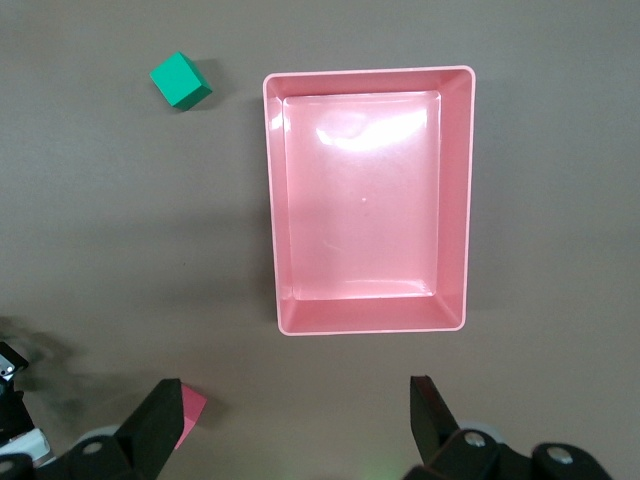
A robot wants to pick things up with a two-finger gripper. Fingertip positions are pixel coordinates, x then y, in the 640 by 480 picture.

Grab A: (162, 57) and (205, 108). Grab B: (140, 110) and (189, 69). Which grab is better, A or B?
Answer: A

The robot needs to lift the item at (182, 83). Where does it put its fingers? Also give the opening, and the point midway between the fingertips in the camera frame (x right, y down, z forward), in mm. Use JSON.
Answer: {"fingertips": [[163, 99], [205, 67]], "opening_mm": 71, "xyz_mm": [-183, -210, 511]}

